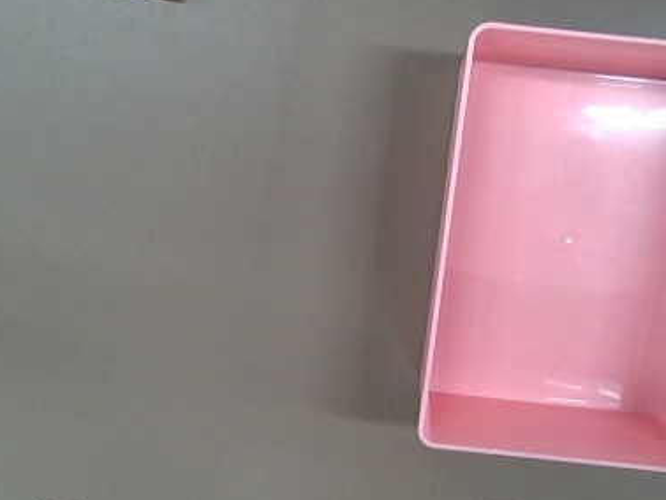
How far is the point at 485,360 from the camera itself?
0.62 m

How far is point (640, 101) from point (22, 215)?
554 mm

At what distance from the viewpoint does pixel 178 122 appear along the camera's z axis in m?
0.60

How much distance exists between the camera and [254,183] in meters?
0.61

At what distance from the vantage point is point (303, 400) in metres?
0.64

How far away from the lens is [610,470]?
0.63m

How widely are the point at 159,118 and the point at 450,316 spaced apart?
312mm

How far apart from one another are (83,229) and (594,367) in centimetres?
48.1

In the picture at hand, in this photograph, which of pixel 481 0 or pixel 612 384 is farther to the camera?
pixel 612 384

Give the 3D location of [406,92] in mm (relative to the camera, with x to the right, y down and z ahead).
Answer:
(62, -135, 589)

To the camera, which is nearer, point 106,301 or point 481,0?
point 481,0

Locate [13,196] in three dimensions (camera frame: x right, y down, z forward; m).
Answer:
(-0.290, -0.049, 0.618)

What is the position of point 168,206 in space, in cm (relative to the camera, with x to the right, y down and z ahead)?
(-14.8, -3.8, 61.3)

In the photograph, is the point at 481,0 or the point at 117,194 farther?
the point at 117,194

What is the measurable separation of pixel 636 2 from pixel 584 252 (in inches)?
8.37

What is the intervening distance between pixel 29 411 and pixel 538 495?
49.5cm

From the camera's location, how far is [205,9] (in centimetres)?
58.6

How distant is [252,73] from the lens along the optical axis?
0.59 metres

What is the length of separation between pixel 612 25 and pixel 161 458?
22.18 inches

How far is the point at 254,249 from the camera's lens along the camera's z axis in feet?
2.02

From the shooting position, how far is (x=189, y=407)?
0.64 meters
